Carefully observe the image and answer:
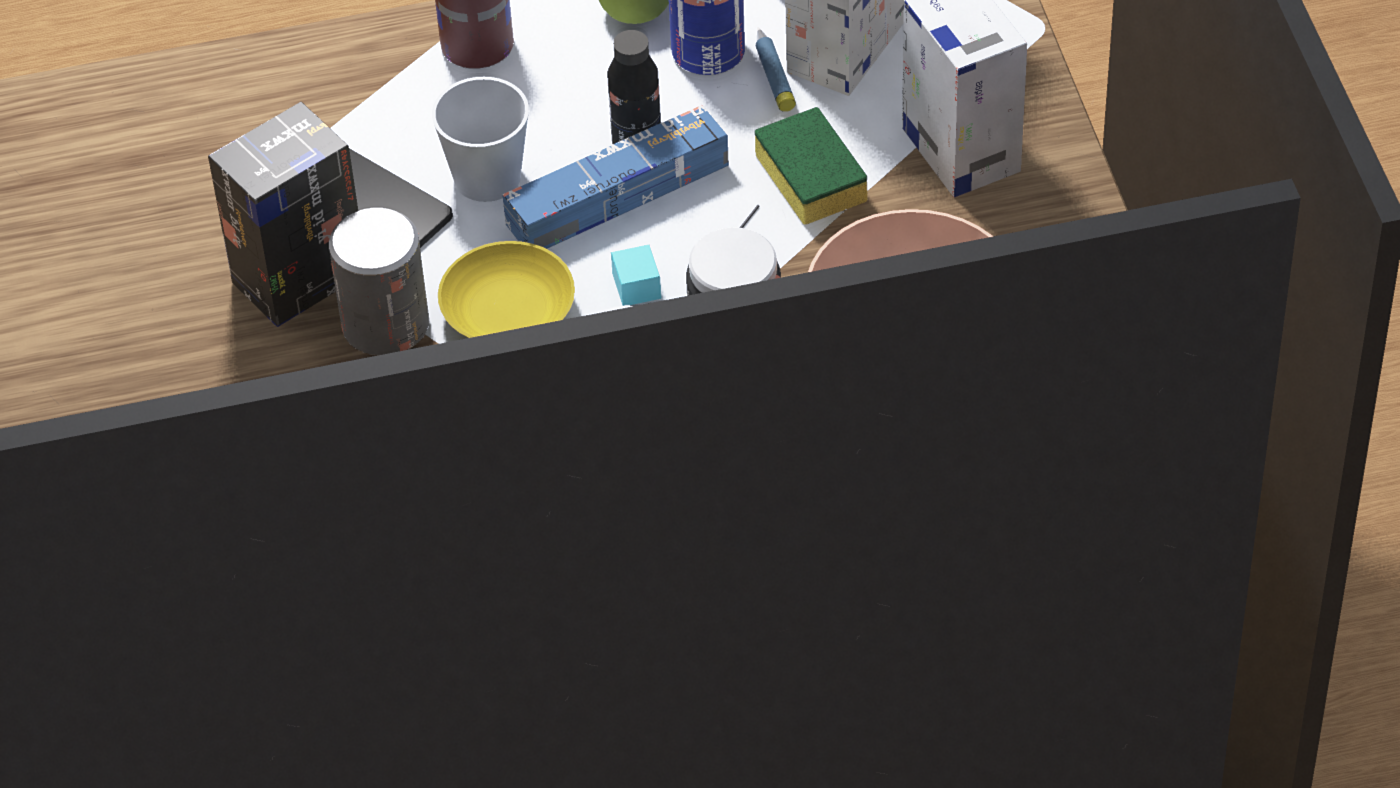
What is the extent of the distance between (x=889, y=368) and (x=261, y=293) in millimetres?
629

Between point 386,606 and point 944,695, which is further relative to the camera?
point 944,695

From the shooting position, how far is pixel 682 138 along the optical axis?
3245mm

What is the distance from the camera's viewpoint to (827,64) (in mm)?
3310

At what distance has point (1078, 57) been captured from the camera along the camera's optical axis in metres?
4.550

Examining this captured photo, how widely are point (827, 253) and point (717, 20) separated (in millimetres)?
274

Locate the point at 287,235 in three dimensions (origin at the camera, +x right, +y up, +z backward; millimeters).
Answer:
(-341, 131, -3107)

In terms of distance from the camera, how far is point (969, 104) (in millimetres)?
3163

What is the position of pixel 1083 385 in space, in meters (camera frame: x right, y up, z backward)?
(0.292, 0.006, -2.864)

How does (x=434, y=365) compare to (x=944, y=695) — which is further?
(x=944, y=695)

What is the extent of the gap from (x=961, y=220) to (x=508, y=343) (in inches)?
23.38

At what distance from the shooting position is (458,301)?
10.411 feet

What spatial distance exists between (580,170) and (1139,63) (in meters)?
0.650

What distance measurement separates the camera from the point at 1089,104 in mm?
4499

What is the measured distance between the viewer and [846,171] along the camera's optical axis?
322.4 centimetres

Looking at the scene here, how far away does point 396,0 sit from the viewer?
465.0 cm
